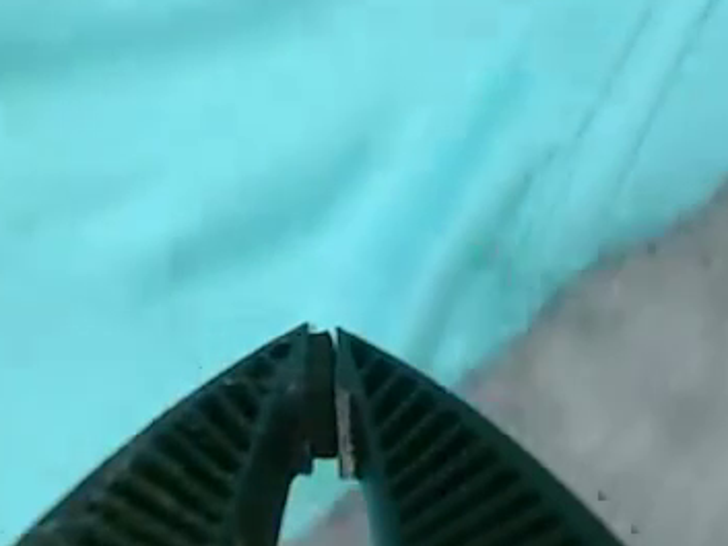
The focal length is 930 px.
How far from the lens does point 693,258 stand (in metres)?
0.180

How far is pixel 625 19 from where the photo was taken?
0.535 ft

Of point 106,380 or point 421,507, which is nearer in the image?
point 421,507

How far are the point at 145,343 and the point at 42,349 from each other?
2.0 cm

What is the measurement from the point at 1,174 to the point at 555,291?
0.107 metres

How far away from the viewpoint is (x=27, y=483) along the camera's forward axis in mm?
196

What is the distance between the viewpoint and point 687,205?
0.578ft

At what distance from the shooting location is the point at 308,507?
20.1 cm

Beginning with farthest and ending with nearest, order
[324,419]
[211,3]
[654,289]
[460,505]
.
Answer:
1. [654,289]
2. [211,3]
3. [324,419]
4. [460,505]

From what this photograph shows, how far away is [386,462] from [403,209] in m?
0.077

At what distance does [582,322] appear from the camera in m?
0.185

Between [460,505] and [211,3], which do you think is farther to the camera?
[211,3]

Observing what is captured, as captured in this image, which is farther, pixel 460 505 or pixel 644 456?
pixel 644 456

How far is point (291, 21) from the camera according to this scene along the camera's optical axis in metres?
0.162

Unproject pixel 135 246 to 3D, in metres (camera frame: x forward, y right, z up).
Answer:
(0.177, -0.043, 0.005)

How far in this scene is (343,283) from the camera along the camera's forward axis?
0.181 metres

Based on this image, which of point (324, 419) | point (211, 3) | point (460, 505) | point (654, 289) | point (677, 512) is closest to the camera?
point (460, 505)

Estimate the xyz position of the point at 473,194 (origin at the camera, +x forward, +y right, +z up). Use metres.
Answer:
(0.175, 0.020, 0.015)

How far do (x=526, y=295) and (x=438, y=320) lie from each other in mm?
18

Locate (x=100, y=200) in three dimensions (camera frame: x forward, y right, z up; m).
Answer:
(0.173, -0.049, 0.013)

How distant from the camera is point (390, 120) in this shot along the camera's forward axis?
169 millimetres

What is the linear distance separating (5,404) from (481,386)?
0.096 metres

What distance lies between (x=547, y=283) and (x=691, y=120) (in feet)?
0.131
